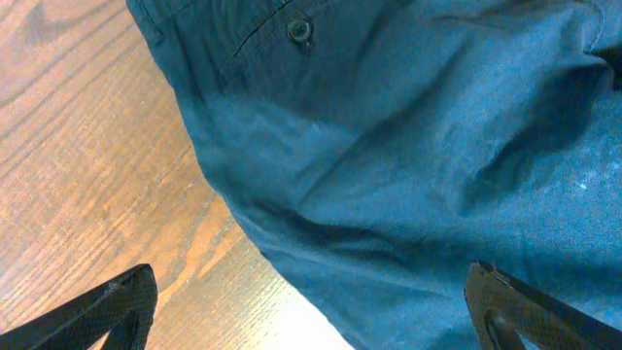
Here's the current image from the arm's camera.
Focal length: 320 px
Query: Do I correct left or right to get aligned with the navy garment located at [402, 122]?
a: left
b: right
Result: b
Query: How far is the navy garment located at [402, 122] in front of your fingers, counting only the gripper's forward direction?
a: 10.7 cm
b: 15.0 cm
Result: a
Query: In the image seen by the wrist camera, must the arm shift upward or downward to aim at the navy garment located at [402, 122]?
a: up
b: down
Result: a
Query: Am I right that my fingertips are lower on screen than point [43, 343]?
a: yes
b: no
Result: b
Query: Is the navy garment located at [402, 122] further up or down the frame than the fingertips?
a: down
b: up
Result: b
